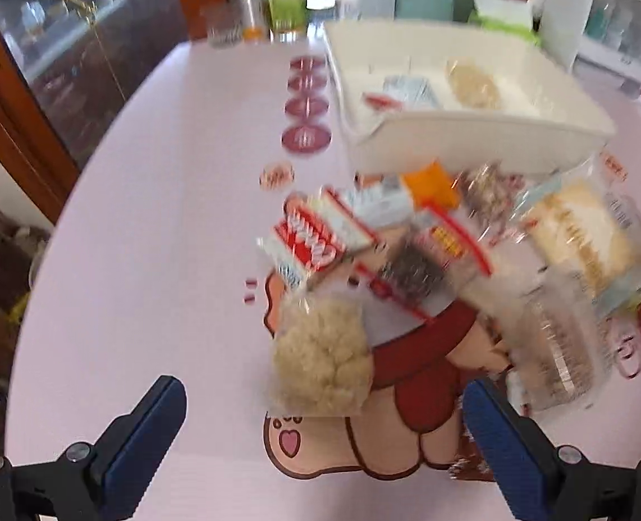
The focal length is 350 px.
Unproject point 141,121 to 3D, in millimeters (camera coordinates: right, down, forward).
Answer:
(-264, -211, 435)

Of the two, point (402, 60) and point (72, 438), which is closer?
point (72, 438)

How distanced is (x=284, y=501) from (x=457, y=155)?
12.73 inches

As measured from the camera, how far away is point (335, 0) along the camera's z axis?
1.683 ft

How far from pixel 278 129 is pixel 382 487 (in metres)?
0.372

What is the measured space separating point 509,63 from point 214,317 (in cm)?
54.6

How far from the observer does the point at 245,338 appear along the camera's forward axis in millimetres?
252

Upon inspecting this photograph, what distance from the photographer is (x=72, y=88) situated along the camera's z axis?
1062 millimetres

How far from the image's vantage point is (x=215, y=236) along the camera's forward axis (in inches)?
12.03

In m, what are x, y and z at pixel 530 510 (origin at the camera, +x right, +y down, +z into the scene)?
(0.050, 0.058, 0.054)

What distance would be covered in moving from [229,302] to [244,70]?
0.406 metres

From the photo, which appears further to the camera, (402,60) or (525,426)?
(402,60)

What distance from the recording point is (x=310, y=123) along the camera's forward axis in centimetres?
38.8

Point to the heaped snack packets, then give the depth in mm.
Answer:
(413, 251), 254 mm

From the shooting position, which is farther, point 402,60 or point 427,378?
point 402,60

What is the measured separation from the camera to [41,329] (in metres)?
0.264

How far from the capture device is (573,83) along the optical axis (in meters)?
0.307

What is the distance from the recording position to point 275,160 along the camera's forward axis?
13.95 inches
